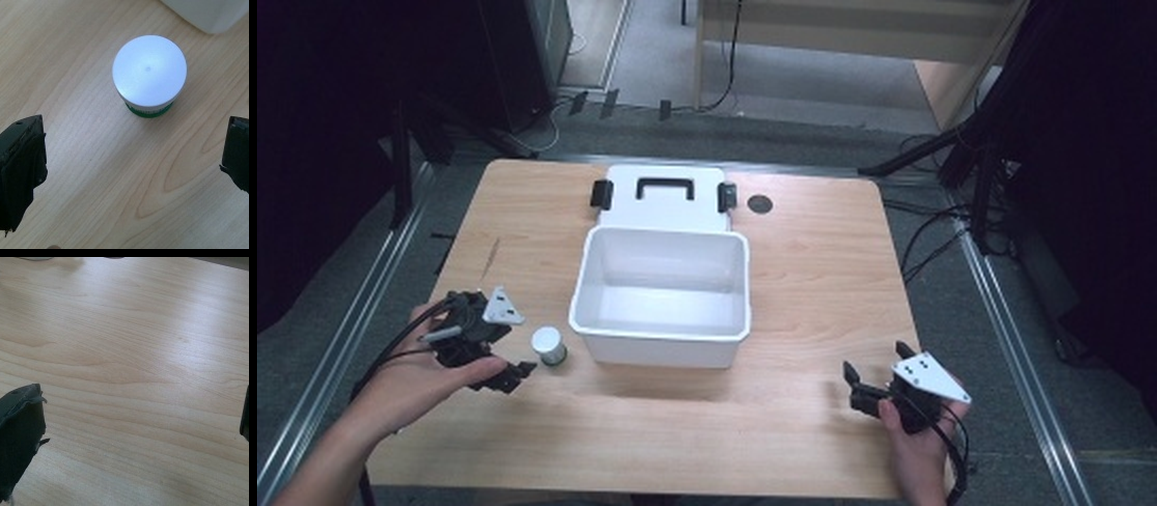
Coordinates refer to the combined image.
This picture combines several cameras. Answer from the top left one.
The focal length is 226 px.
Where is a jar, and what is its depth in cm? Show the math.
Pixel: (151, 75)
Edge pixels: (117, 53), (178, 93)
Size in pixels = √((178 − 117)² + (93 − 53)²) = 73 px
Real size ≈ 4.0 cm
Depth = focal length × real size ÷ size in pixels = 226 × 4.0 ÷ 73 = 12.4 cm
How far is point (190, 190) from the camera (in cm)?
16.2
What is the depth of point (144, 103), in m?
0.12
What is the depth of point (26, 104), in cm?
19.1
